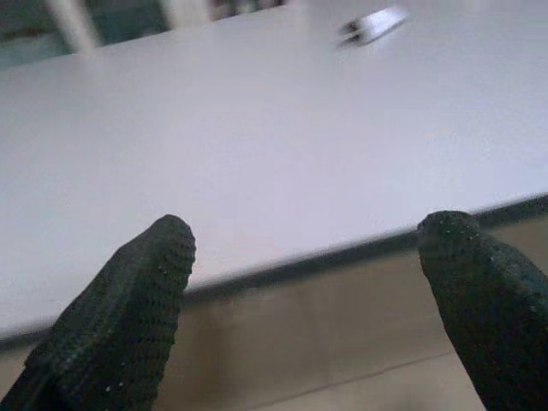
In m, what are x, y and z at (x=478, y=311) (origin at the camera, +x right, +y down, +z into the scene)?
(0.043, 0.022, 0.073)

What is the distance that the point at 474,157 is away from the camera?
0.222m

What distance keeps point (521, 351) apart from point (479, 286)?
1.4 centimetres

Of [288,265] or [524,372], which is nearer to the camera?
[524,372]

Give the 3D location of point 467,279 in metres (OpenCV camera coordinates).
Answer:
(0.043, 0.017, 0.077)

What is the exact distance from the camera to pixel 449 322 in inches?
3.34

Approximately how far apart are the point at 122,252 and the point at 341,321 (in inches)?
35.32

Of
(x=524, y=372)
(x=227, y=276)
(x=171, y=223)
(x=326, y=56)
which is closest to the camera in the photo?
(x=524, y=372)

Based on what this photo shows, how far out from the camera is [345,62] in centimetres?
38.8

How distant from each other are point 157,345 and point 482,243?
0.072m

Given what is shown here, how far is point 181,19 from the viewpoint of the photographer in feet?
3.592

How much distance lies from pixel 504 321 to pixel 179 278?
0.071 meters

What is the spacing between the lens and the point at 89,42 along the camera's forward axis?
1072mm

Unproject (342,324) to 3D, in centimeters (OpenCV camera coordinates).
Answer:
(17.5, 30.6, 89.3)

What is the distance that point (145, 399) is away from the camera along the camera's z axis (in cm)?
7.0

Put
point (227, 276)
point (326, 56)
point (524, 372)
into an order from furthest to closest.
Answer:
point (326, 56) → point (227, 276) → point (524, 372)

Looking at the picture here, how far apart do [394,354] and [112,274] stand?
880mm

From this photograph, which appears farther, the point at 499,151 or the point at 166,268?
the point at 499,151

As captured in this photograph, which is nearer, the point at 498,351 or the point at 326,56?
the point at 498,351

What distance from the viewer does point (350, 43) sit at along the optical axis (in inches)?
17.29

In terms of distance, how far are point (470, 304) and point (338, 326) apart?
0.872 m

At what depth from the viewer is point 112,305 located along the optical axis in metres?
0.062

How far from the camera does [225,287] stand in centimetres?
18.6
